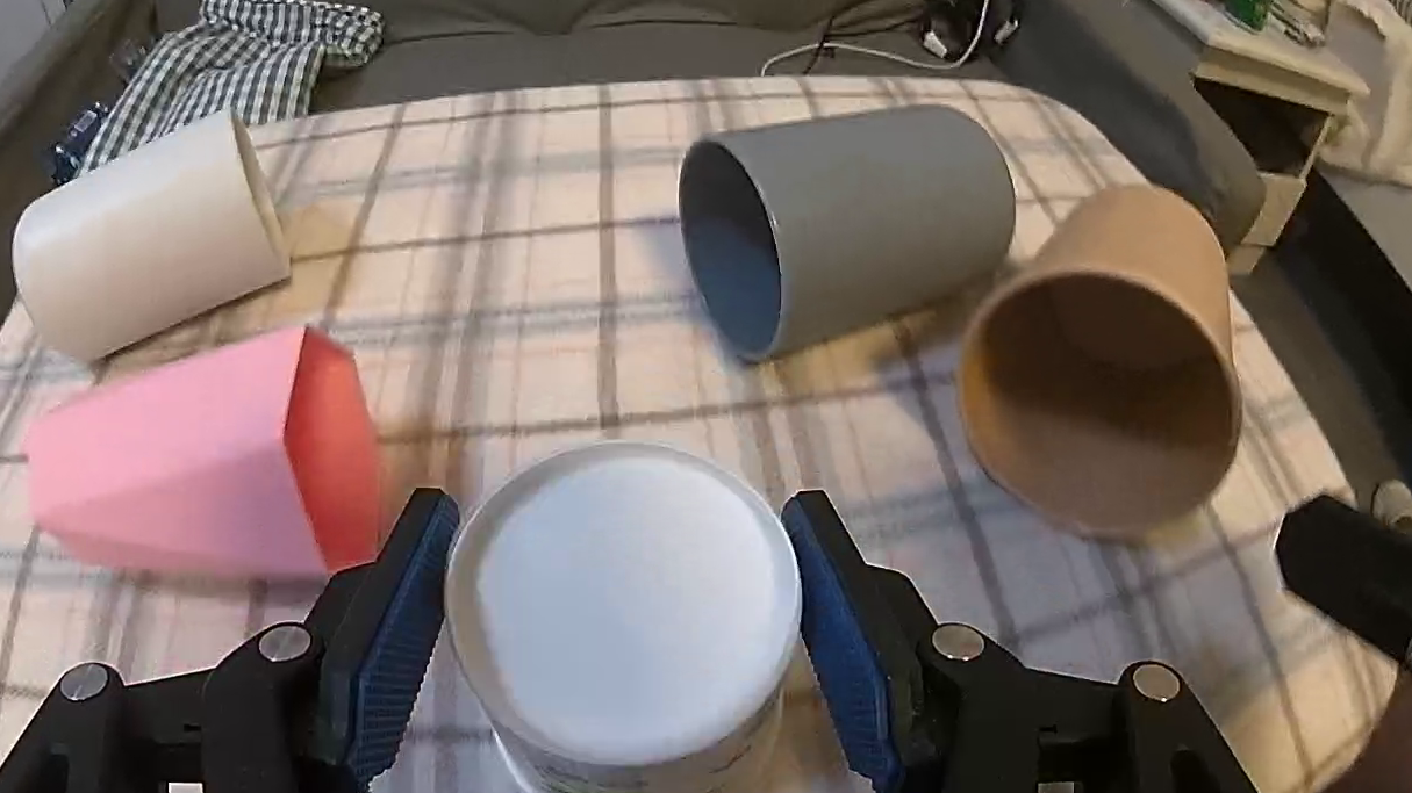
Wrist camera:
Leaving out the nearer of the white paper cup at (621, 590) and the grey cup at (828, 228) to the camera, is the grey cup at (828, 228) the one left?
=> Yes
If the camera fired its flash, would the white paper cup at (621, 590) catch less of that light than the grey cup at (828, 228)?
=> No
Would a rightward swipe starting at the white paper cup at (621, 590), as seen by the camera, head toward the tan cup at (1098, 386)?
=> Yes
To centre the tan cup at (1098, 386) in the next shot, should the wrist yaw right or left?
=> Right
